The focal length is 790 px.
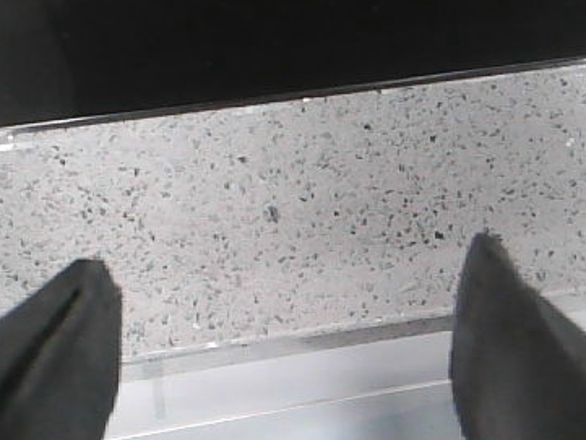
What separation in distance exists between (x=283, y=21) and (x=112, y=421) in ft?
0.511

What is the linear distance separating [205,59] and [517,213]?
0.128 metres

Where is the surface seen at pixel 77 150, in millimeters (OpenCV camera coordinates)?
(-78, -25, 287)

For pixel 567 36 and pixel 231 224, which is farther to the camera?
pixel 567 36

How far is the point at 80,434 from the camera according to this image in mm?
104

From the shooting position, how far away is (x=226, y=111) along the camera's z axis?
29.3cm

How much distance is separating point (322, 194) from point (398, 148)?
33mm

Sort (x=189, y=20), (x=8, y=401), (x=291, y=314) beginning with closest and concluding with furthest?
(x=8, y=401), (x=291, y=314), (x=189, y=20)

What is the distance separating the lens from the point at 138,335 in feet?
0.880

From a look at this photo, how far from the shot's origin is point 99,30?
0.299 meters

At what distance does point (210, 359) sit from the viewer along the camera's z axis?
269 millimetres

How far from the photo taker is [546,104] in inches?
11.71

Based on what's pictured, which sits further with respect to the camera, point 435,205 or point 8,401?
point 435,205

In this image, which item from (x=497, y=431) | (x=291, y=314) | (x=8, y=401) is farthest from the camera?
(x=291, y=314)

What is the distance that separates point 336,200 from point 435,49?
7.2 cm

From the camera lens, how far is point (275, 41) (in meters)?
0.300

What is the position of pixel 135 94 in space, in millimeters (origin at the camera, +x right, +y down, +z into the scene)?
(-58, -46, 292)

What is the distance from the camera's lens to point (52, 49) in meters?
0.296

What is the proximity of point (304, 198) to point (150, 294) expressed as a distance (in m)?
0.062

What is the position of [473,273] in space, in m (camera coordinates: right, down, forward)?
(0.027, 0.008, 0.120)

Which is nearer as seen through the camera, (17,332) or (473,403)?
(17,332)

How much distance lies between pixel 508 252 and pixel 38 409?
218 mm

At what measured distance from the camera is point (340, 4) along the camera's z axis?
30.5cm
